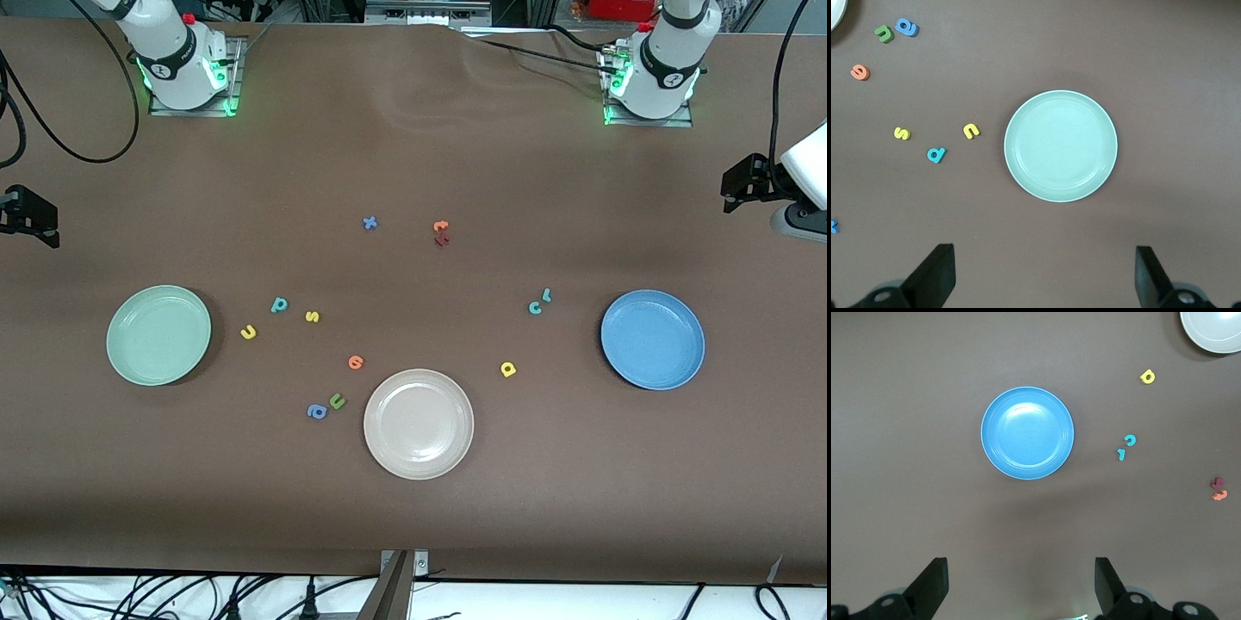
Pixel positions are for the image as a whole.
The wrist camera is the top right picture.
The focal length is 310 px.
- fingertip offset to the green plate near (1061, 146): Right by 0.3 centimeters / up by 0.4 centimeters / forward by 40.0 centimeters.
